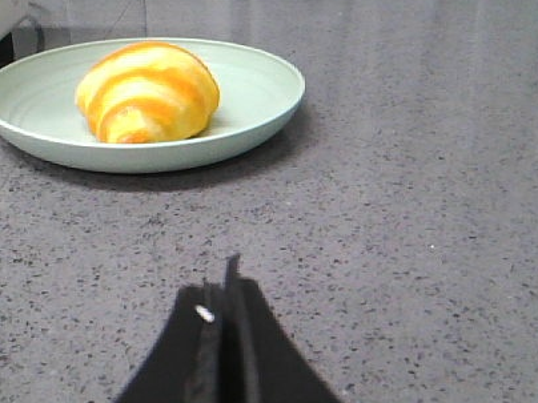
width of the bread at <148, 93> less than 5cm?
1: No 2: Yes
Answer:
1
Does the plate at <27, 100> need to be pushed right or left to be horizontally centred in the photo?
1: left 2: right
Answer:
2
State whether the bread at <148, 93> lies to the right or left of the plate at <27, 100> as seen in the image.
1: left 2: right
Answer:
2
